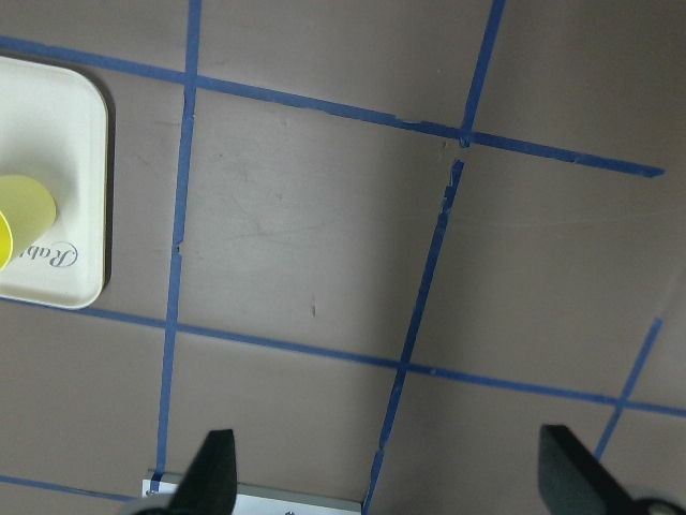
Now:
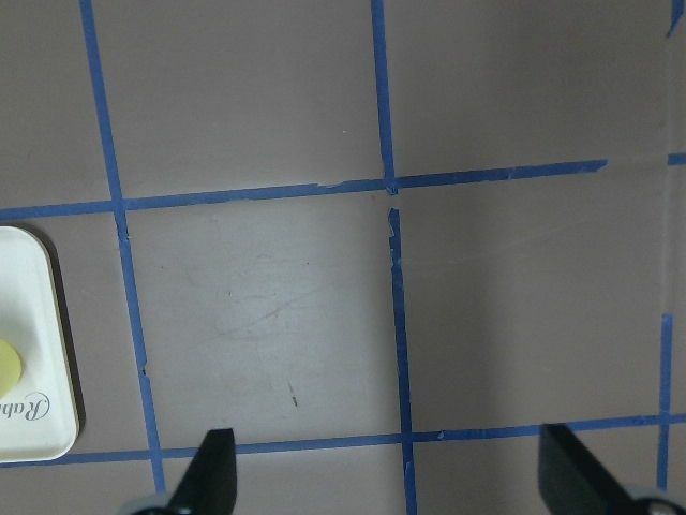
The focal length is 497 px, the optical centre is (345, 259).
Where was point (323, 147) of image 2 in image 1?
[413, 80]
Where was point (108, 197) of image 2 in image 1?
[182, 69]
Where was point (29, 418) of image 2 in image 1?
[53, 265]
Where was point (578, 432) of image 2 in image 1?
[548, 395]
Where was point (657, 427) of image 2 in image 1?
[613, 408]
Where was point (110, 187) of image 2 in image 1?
[187, 58]
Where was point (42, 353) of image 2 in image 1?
[79, 206]
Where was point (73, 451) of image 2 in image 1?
[92, 305]
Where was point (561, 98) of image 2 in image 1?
[650, 99]
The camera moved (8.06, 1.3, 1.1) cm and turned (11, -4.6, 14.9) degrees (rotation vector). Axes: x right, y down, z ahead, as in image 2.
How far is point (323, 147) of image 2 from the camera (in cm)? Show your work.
In image 1: (413, 80)
Lens distortion: small
With the camera's turn undone = (413, 80) rotated by (-11, 4.6, -14.9) degrees = (415, 164)
Shift in x = 415 - 323 = 92 px
Pixels from centre = 415 - 345 = 70 px
Depth = (focal length × move right - pixels from centre × move ahead) / shift = (497 × 8.06 - 70 × 1.1) / 92 = (4005.82 - 77) / 92 = 3928.82 / 92 = 42.7 cm
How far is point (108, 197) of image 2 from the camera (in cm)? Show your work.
In image 1: (182, 69)
Lens distortion: small
With the camera's turn undone = (182, 69) rotated by (-11, 4.6, -14.9) degrees = (203, 213)
Shift in x = 203 - 108 = 95 px
Pixels from centre = 203 - 345 = -142 px
Depth = (focal length × move right - pixels from centre × move ahead) / shift = (497 × 8.06 - (-142) × 1.1) / 95 = (4005.82 - (-156.2)) / 95 = 4162.02 / 95 = 43.8 cm
